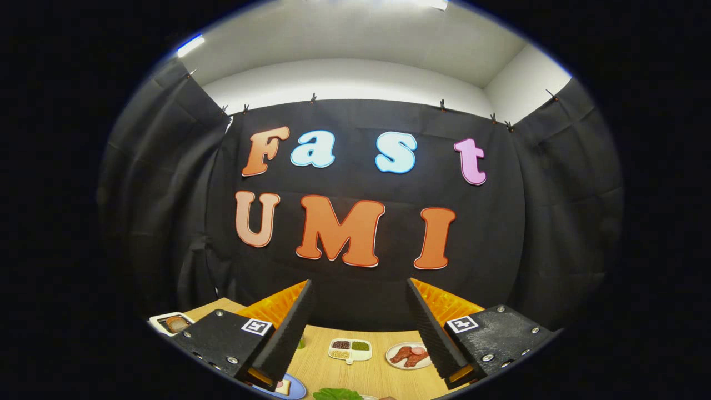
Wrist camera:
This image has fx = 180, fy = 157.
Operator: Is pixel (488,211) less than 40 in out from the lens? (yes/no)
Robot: Yes
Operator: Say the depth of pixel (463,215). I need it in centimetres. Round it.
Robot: The depth is 71 cm.
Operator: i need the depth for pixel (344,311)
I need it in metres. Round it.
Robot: 0.69 m from the camera.
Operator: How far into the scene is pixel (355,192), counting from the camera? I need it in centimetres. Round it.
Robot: Roughly 77 cm from the viewpoint.
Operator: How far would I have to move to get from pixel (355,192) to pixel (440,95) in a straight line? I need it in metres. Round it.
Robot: Just about 1.16 m.
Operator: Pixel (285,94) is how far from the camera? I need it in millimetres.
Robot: Its depth is about 1084 mm.
